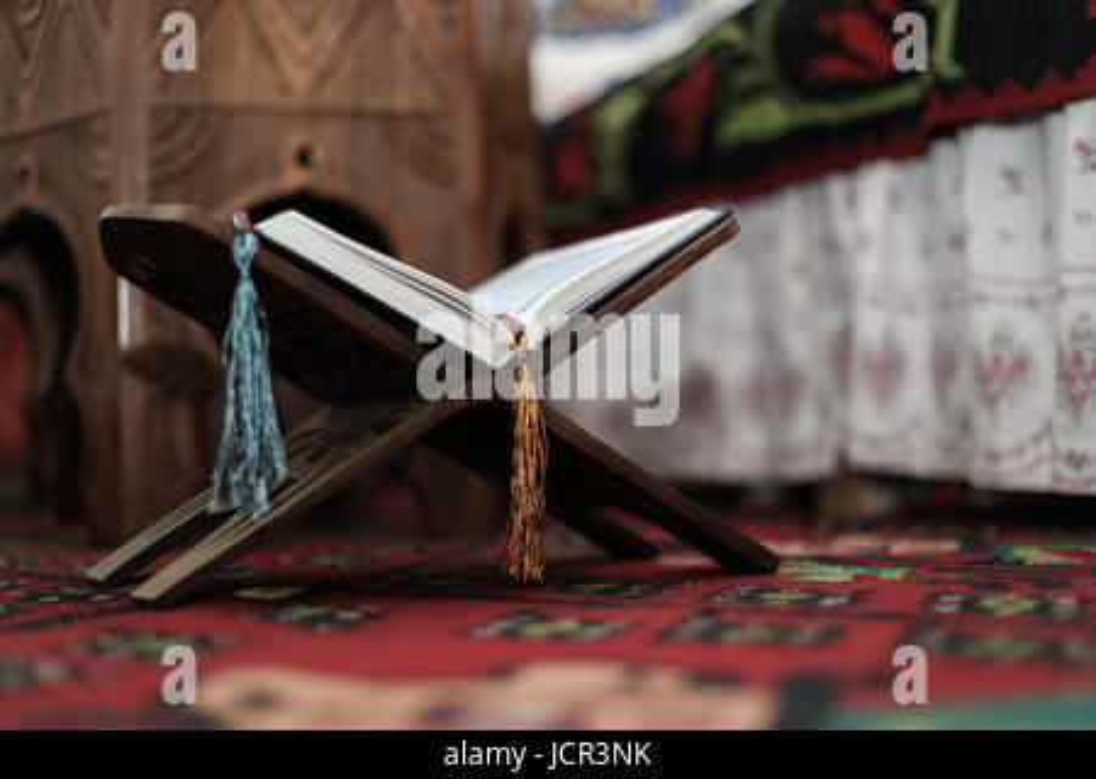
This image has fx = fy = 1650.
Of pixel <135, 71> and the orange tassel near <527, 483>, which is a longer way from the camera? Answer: Pixel <135, 71>.
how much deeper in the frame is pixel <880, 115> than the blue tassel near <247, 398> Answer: 40.1 cm.
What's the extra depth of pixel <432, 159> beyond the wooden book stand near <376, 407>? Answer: 28.0 cm.
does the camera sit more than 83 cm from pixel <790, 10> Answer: Yes.
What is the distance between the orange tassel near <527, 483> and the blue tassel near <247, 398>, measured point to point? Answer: 15.9 cm.
